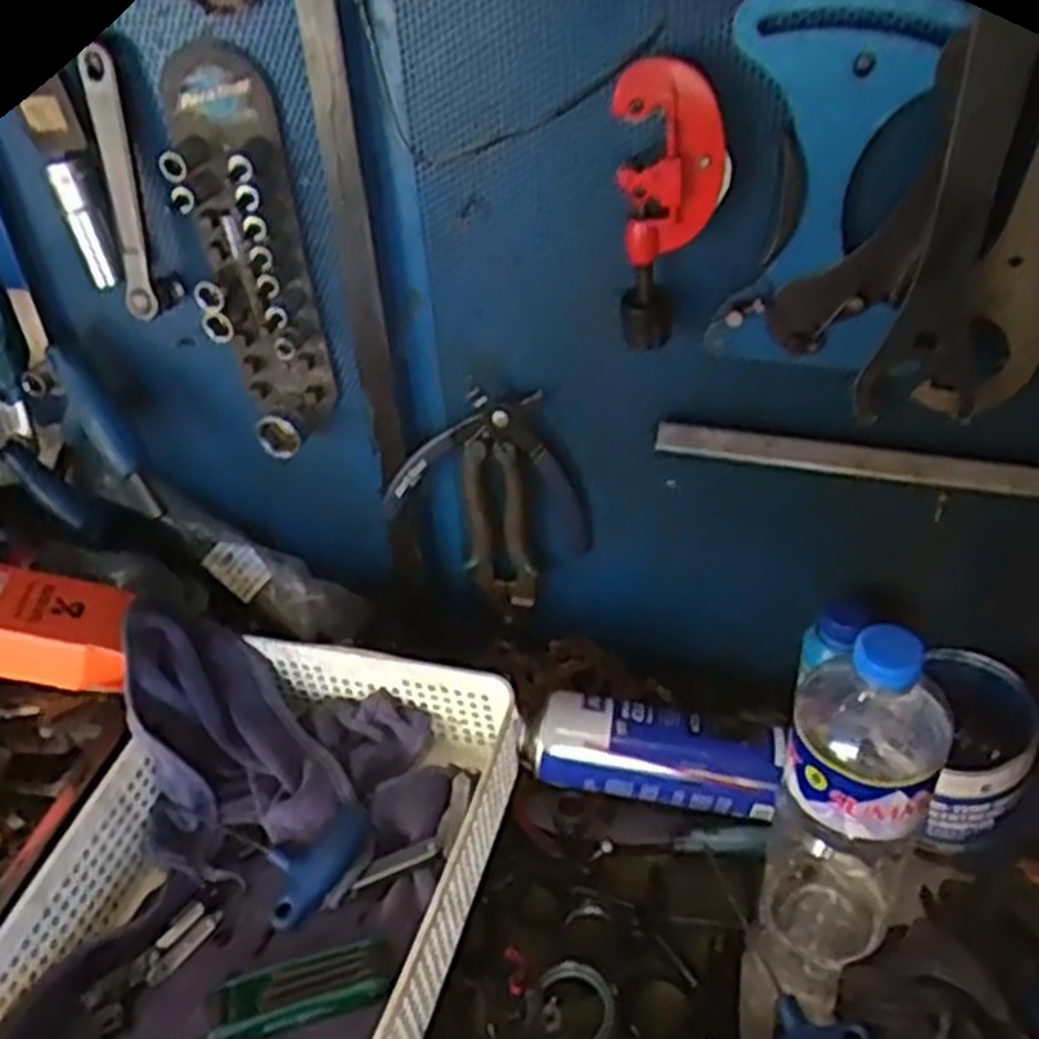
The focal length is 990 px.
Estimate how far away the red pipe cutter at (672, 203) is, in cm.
53.5
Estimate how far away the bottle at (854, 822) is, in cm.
56.1
